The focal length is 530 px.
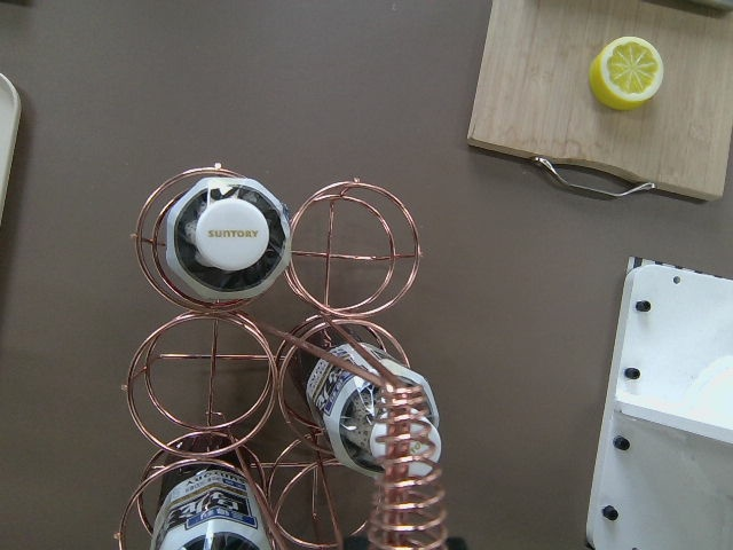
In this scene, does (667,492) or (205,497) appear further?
(667,492)

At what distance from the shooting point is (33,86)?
0.456m

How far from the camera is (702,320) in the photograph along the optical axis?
1.538ft

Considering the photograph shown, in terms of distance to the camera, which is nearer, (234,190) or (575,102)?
(234,190)

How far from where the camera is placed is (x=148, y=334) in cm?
45.0

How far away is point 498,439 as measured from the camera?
464 millimetres

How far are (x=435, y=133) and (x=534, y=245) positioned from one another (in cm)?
13.4

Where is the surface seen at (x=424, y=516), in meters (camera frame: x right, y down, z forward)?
(0.025, 0.105, 0.234)

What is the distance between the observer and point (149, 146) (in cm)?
46.0

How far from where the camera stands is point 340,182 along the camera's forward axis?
0.460m

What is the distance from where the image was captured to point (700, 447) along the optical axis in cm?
44.9

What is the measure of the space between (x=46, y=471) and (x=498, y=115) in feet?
1.596

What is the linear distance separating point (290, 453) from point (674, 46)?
1.644ft

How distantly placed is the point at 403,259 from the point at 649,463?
0.274 m

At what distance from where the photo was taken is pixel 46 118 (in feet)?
1.492

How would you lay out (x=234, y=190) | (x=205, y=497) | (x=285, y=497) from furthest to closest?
1. (x=285, y=497)
2. (x=205, y=497)
3. (x=234, y=190)

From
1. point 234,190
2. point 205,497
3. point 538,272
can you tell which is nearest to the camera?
point 234,190

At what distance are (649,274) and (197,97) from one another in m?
0.428

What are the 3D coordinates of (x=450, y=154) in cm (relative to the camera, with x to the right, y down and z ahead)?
(7.5, -11.2, 48.0)

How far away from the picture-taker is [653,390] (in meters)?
0.460

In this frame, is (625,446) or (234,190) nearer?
(234,190)

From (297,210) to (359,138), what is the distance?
0.085 meters

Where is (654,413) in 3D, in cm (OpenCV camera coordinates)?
(22.7, 10.7, 42.0)
